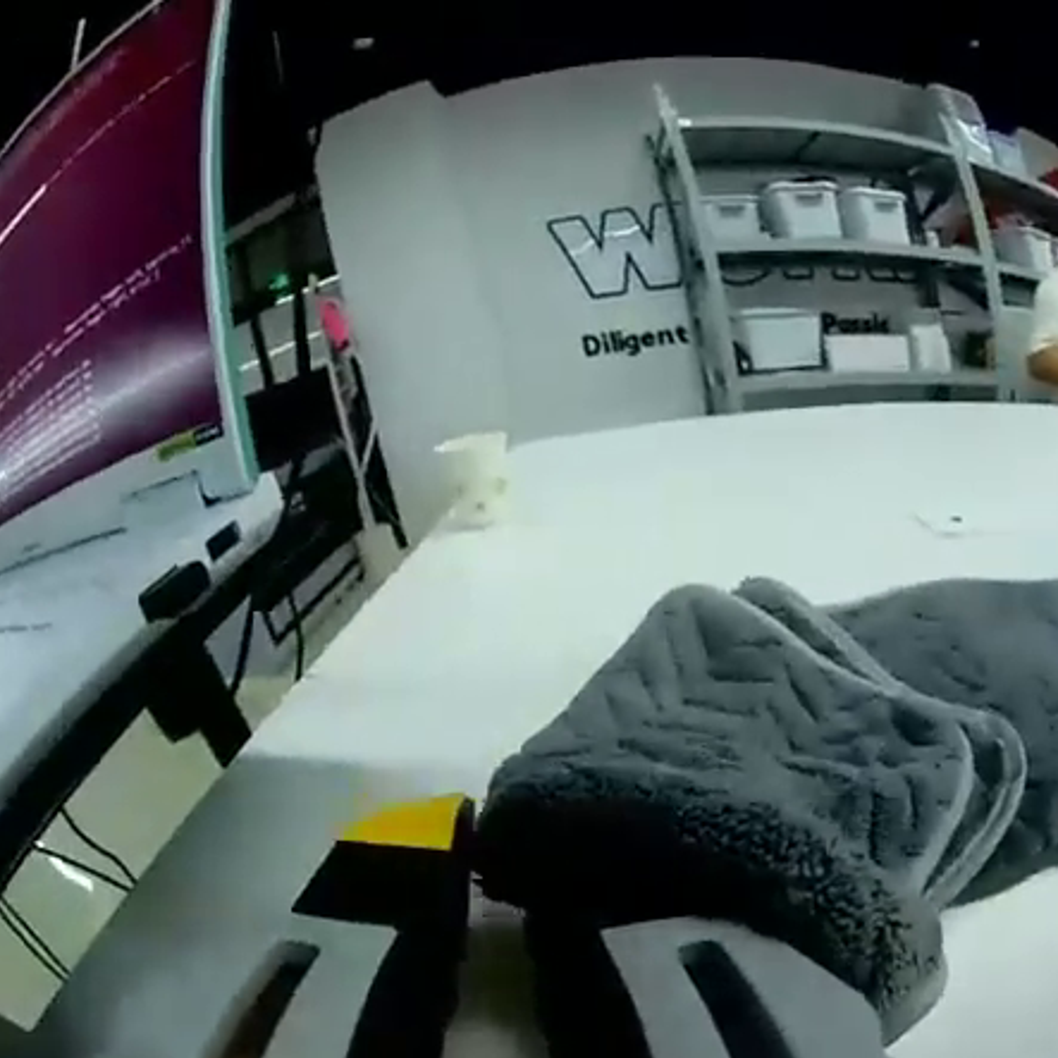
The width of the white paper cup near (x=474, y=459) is 6 centimetres.
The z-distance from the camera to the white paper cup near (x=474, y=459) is 47 centimetres.
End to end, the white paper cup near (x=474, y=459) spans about 9 centimetres.
